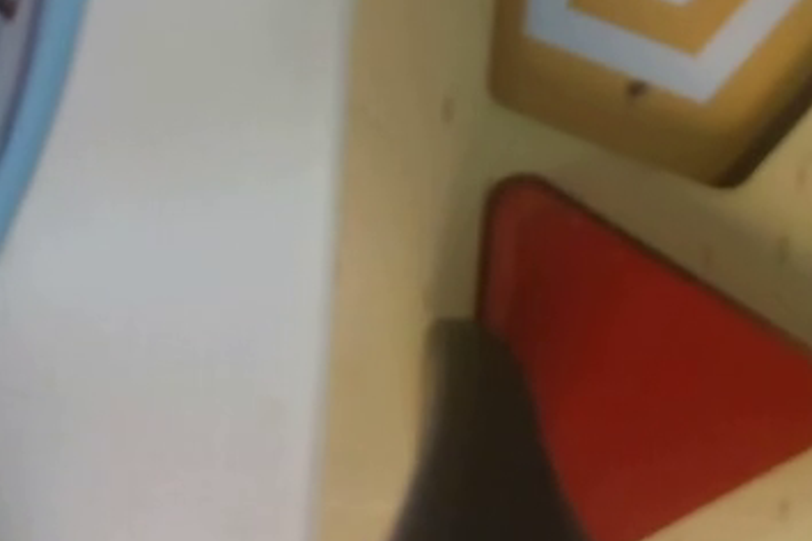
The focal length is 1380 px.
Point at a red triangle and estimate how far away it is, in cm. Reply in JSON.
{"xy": [673, 393], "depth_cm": 12.2}
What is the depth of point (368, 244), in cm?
12.7
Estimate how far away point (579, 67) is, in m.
0.124
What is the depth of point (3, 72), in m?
0.086
